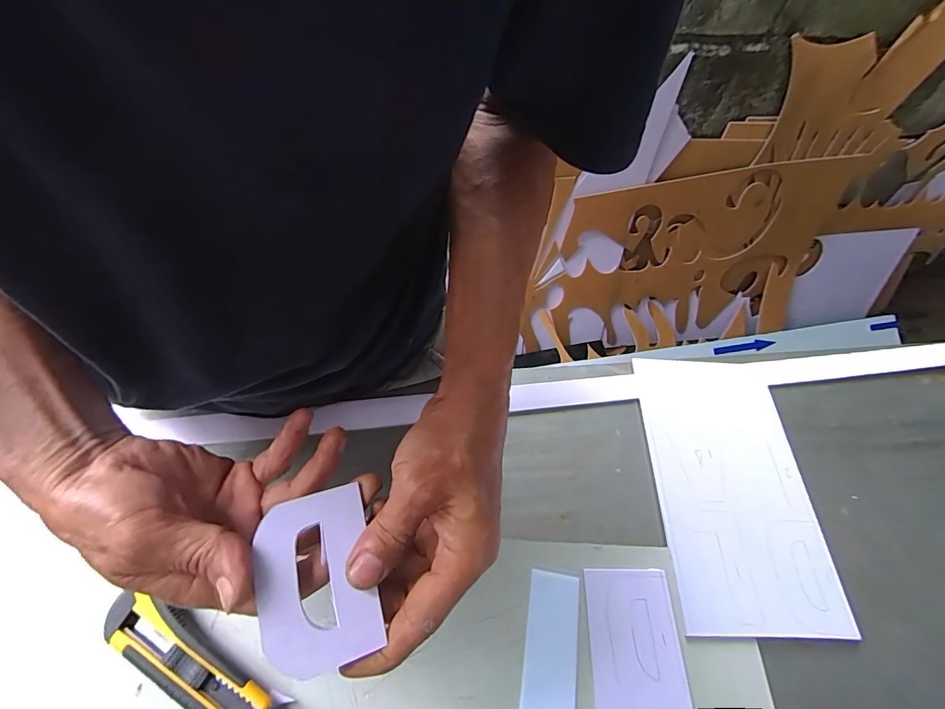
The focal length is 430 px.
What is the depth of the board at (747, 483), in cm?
40.2
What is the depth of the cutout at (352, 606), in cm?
22.2
